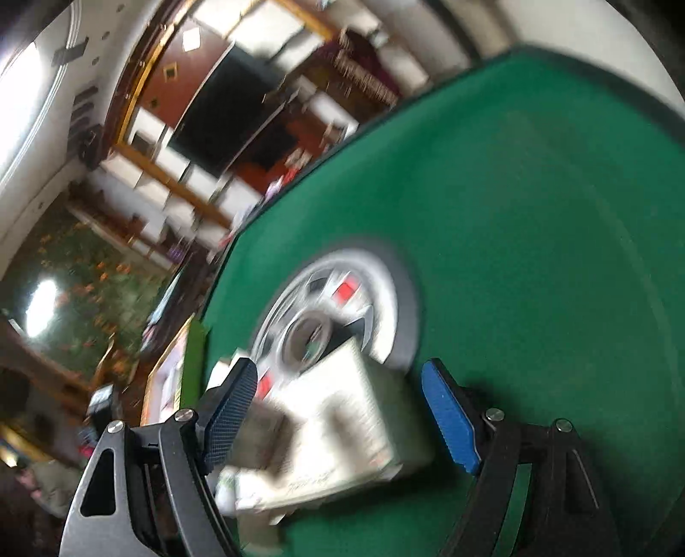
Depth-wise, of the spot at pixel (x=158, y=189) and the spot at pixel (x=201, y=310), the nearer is the spot at pixel (x=201, y=310).
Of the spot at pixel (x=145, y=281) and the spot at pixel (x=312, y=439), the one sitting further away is the spot at pixel (x=145, y=281).
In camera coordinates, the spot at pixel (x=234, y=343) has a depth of 36 cm.
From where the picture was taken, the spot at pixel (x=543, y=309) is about 11 cm away.
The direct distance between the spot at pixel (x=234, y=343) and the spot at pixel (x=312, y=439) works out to 28 cm.
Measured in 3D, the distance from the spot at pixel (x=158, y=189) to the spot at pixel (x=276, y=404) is 331 cm.
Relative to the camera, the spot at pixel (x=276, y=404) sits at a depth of 15 cm.
